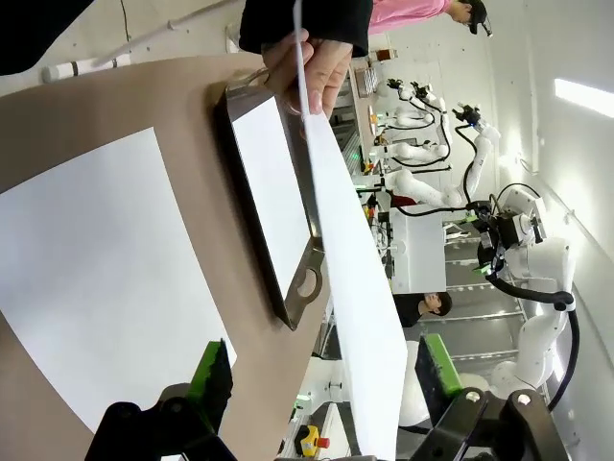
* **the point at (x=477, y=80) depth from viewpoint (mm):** 4434
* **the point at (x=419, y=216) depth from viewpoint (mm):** 2311
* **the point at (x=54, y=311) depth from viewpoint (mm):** 192
